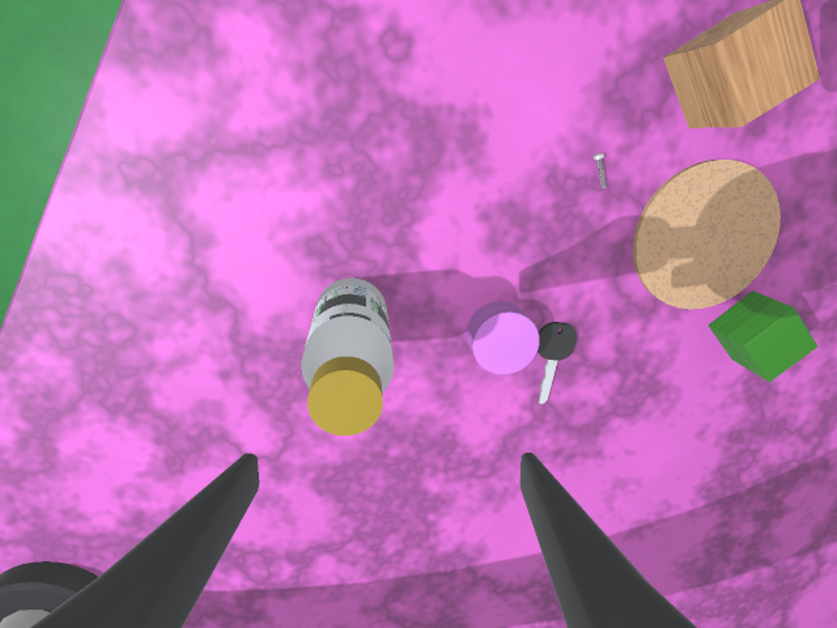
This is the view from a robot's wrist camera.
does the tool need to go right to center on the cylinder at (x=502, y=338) yes
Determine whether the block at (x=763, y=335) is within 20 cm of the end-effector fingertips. no
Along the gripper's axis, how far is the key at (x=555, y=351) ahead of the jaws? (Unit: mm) 177 mm
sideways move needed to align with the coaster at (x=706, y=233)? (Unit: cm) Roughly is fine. right: 18 cm
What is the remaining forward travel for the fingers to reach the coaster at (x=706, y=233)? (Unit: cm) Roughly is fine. 18 cm
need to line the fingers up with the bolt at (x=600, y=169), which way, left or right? right
